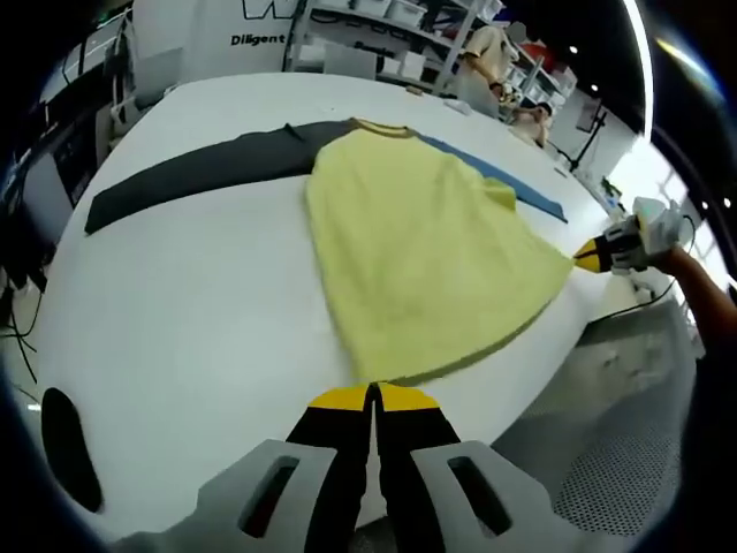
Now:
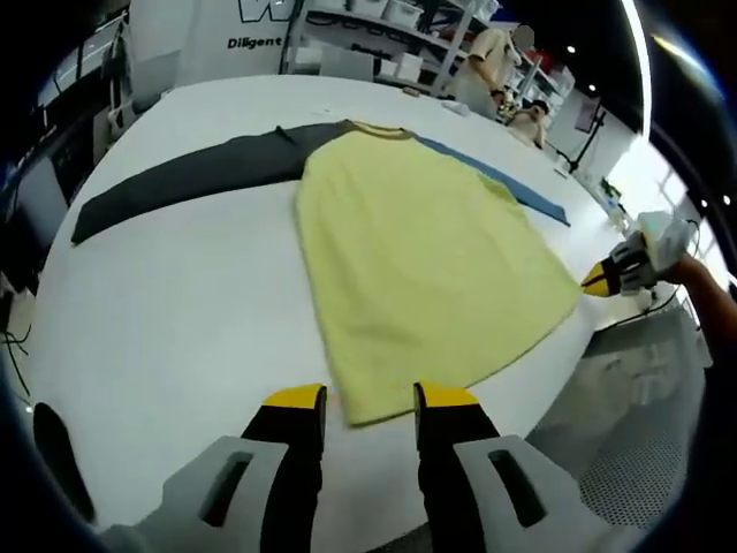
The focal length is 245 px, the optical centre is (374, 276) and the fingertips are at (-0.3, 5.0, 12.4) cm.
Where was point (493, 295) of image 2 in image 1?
[490, 284]
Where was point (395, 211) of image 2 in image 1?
[400, 205]
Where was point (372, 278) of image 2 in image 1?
[379, 268]
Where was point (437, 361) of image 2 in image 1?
[436, 340]
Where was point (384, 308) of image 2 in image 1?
[390, 295]
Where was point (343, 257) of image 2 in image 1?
[352, 248]
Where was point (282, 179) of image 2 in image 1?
[293, 173]
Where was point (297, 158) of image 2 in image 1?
[306, 154]
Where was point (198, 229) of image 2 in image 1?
[213, 220]
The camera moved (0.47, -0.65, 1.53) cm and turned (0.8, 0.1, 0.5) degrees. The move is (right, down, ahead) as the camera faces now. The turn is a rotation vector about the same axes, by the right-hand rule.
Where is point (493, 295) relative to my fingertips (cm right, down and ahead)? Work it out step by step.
Same point in image 1: (490, 284)
Lens distortion: small
With the camera's turn undone = (490, 284) rotated by (-0.8, -0.1, -0.5) degrees = (490, 286)
Shift in y = 286 − 295 = -9 px, too small to triangulate
Estimated depth ≈ 21.9 cm
Right of the camera ≈ 11.7 cm
Down from the camera ≈ 1.9 cm
From the fingertips = (right, down, depth) − fingertips = (11.7, 1.9, 21.9) − (-0.3, 5.0, 12.4) = (12.0, -3.1, 9.5) cm
If I closed now, would that point be between the fingertips? no
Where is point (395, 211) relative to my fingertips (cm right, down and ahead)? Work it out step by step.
Same point in image 1: (400, 205)
Lens distortion: small
With the camera's turn undone = (400, 205) rotated by (-0.8, -0.1, -0.5) degrees = (399, 208)
Shift in x = 399 − 395 = 4 px, too small to triangulate
Estimated depth ≈ 25.2 cm
Right of the camera ≈ 2.3 cm
Down from the camera ≈ -6.8 cm
From the fingertips = (right, down, depth) − fingertips = (2.3, -6.8, 25.2) − (-0.3, 5.0, 12.4) = (2.6, -11.8, 12.8) cm
If I closed now, would that point be between the fingertips? no
